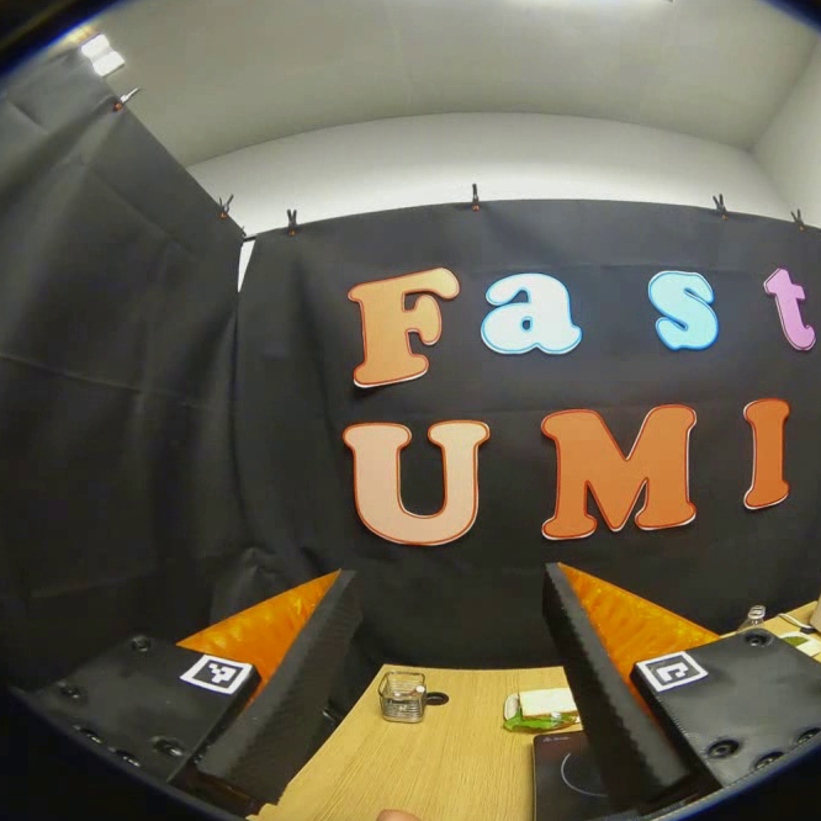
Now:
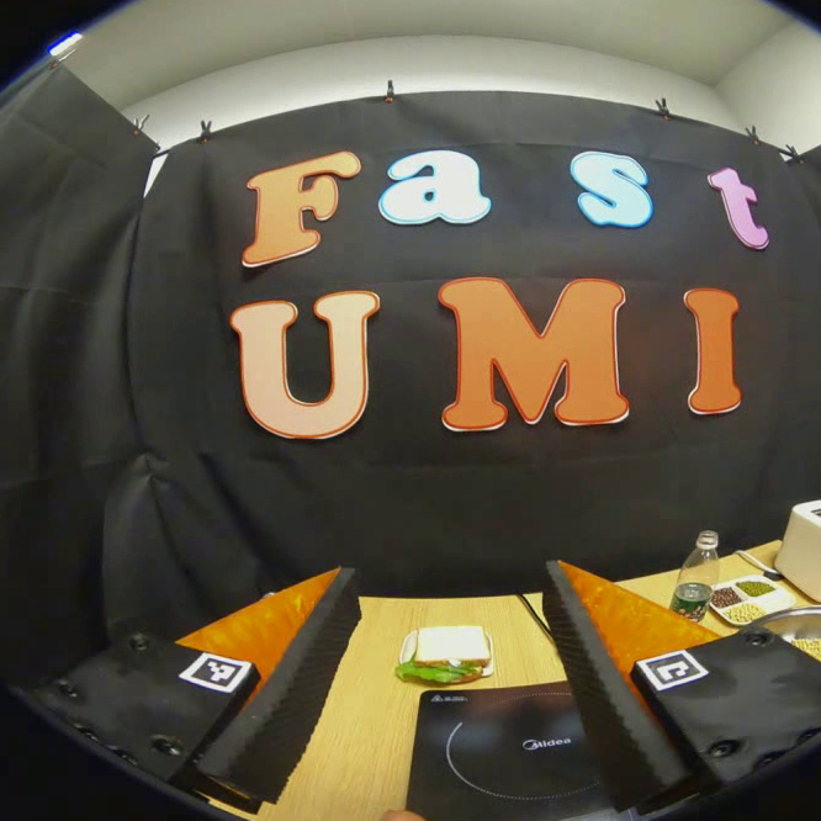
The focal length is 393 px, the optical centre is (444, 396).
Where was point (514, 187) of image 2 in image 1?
[600, 314]
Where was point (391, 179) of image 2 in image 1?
[490, 304]
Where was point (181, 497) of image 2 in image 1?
[285, 588]
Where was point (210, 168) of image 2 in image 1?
[303, 266]
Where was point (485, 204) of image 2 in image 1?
[576, 333]
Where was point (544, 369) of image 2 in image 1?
[628, 486]
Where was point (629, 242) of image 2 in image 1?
[699, 363]
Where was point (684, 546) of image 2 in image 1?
[739, 619]
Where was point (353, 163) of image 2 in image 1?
[451, 282]
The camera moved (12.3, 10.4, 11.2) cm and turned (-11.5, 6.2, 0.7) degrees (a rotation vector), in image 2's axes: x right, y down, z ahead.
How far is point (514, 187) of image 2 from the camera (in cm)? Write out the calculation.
Same point in image 1: (600, 314)
Lens distortion: too large to triangulate
Estimated depth: about 69.6 cm
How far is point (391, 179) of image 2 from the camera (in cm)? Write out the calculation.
Same point in image 1: (490, 304)
Lens distortion: too large to triangulate
Estimated depth: about 71.2 cm
